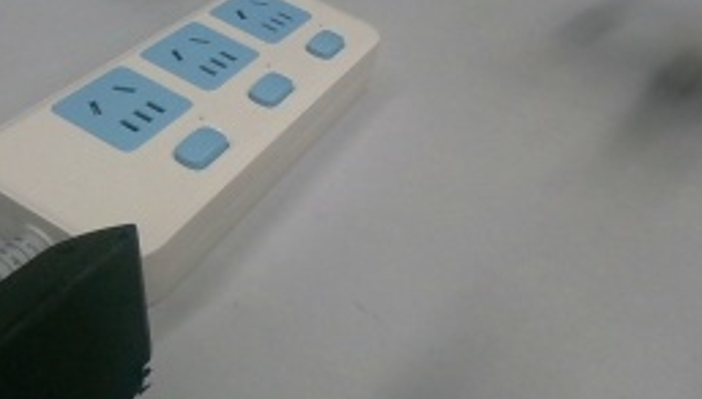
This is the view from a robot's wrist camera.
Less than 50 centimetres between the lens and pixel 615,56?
yep
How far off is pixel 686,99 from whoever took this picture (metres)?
0.345 metres
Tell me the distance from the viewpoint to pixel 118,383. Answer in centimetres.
8.0 centimetres
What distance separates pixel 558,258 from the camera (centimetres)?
23.9 centimetres
